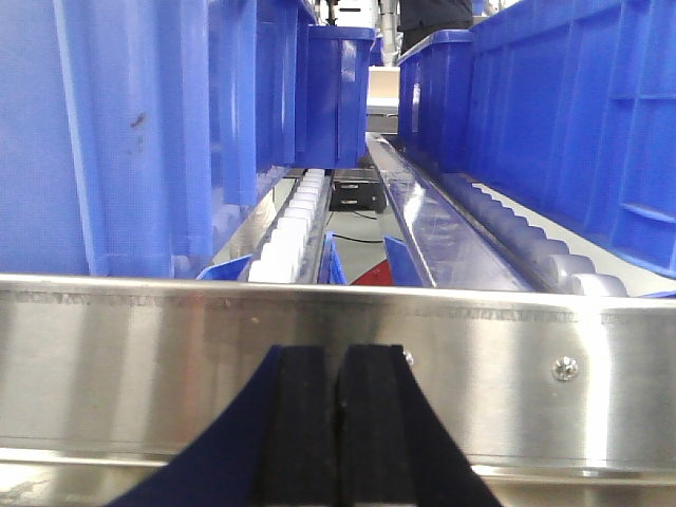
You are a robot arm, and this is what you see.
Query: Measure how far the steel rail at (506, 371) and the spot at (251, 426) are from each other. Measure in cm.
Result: 14.2 cm.
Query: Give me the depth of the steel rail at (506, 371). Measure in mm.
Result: 199 mm.
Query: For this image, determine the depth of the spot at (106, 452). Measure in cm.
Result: 20.8 cm.
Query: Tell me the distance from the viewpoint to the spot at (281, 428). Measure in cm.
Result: 8.4 cm.
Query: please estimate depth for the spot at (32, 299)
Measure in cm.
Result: 19.9 cm.
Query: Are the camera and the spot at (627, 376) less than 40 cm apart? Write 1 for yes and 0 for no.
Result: 1
